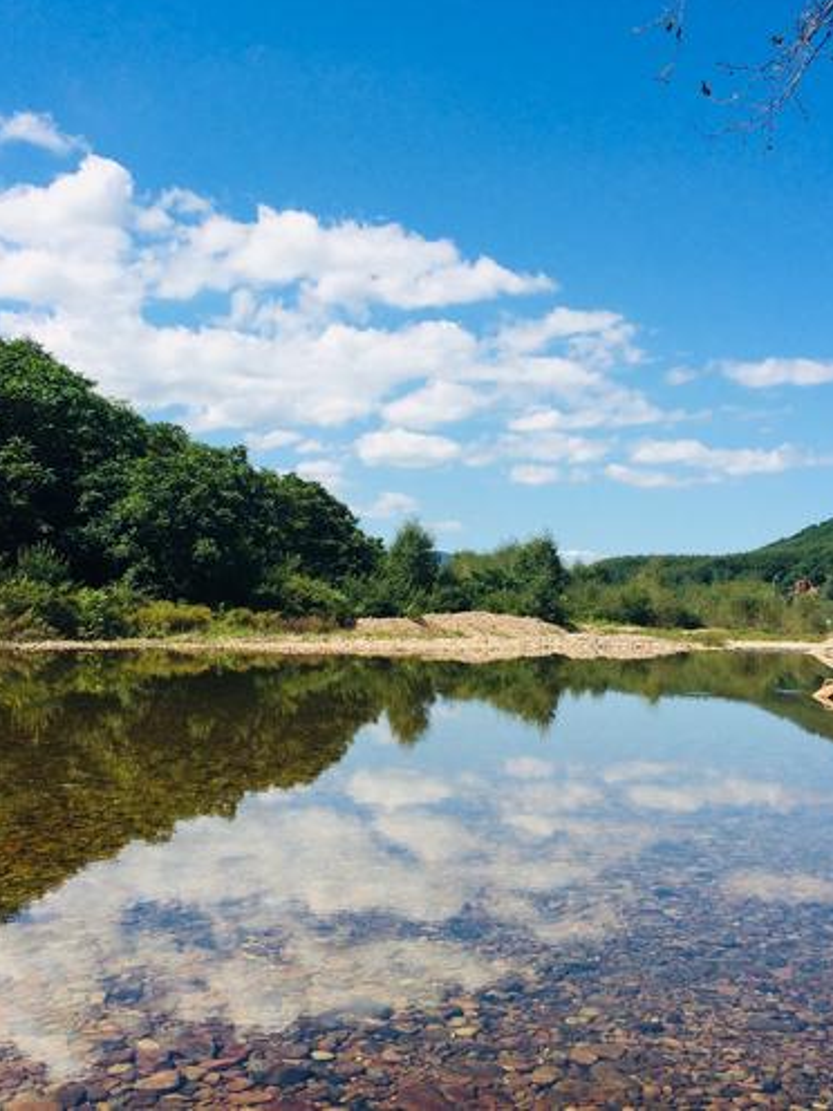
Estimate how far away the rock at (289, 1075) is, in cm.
423.0
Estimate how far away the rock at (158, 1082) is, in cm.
413.3
